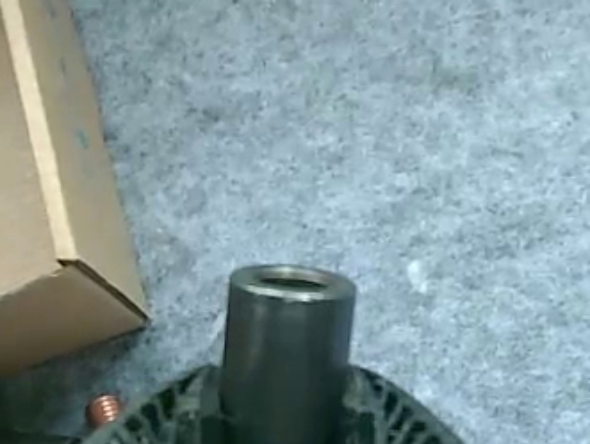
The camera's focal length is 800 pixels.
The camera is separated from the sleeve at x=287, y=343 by 4.2 in.
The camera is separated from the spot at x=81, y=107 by 8.8 in.
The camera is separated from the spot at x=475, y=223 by 8.4 in.
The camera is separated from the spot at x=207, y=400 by 4.5 in.
